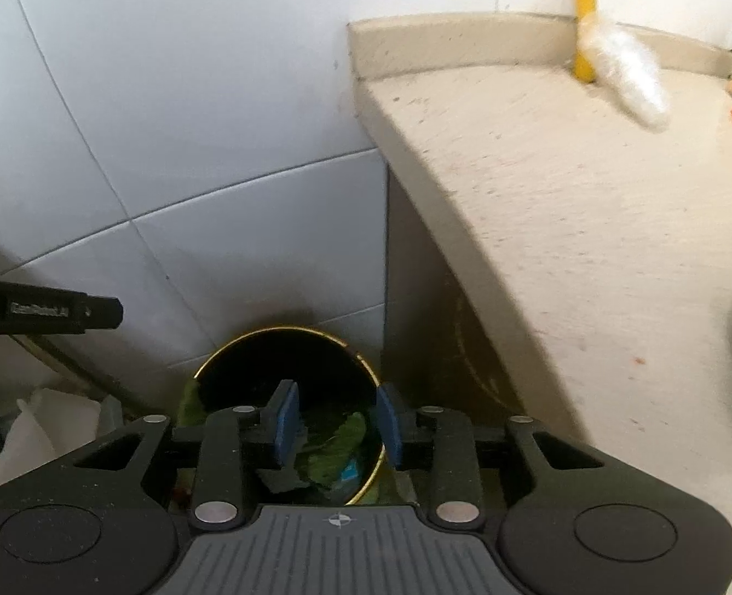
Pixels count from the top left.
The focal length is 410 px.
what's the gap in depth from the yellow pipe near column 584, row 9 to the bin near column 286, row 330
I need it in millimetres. 230 millimetres.
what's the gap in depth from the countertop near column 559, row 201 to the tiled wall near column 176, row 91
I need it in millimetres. 47 millimetres.
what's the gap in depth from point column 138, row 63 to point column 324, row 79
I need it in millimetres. 60 millimetres.
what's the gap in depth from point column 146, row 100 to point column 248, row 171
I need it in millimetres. 81 millimetres.
